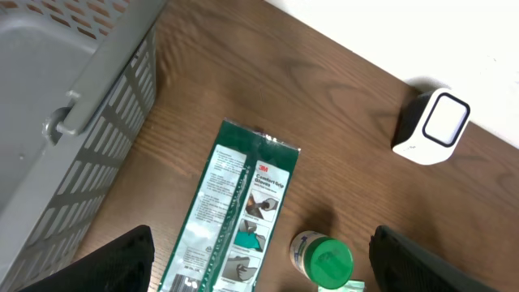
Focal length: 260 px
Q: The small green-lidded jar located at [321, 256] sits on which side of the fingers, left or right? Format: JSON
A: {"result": "right"}
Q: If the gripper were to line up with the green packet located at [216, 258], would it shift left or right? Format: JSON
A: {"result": "left"}
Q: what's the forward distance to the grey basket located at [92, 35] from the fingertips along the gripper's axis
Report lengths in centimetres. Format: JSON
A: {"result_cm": 33.0}
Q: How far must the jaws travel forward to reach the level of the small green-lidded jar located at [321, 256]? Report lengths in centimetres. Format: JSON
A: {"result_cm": 18.5}
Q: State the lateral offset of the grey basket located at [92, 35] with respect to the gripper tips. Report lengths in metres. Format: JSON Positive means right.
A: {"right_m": -0.239}
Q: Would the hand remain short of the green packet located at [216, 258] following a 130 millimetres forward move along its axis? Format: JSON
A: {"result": true}
